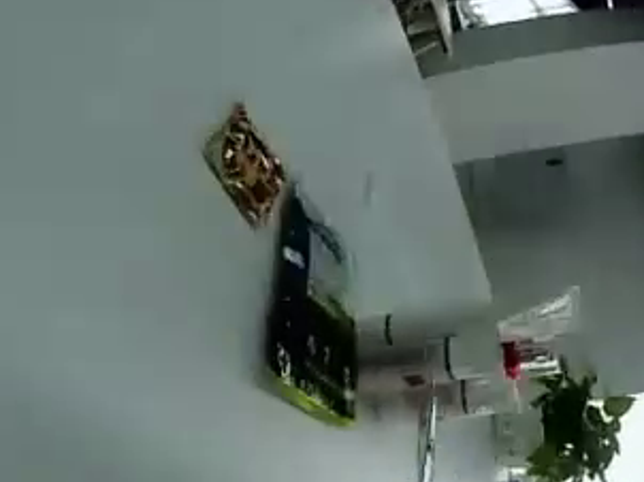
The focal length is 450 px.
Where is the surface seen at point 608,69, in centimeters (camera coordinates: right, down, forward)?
(160.4, -106.8, 211.5)

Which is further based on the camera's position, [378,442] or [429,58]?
[429,58]

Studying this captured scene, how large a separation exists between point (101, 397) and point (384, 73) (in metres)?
0.629

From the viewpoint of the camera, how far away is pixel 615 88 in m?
2.181

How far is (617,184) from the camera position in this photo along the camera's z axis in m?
2.879

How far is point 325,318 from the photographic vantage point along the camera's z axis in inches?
12.61

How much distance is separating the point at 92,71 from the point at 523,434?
3.634 ft

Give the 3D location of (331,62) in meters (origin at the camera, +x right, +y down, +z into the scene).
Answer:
(0.004, -0.191, 0.459)

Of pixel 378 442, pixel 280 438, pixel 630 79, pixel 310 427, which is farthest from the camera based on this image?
pixel 630 79

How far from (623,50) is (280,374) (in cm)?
271.7

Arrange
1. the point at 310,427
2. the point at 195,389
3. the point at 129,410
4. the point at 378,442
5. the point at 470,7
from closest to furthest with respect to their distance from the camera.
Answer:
the point at 129,410 < the point at 195,389 < the point at 310,427 < the point at 378,442 < the point at 470,7

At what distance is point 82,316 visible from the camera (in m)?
0.155

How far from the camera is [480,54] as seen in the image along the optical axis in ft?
8.013

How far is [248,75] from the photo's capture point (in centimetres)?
30.3

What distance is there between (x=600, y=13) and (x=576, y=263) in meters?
1.741

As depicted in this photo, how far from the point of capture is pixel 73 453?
132 mm

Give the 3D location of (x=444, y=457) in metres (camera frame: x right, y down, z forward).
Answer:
(0.158, 0.293, 0.544)

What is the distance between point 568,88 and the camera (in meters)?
2.285

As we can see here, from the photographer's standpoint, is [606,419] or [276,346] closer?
[276,346]

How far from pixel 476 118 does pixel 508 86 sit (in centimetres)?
29.7

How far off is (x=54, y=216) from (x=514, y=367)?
342 millimetres

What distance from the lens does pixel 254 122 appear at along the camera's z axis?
0.299m

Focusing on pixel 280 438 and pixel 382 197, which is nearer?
pixel 280 438
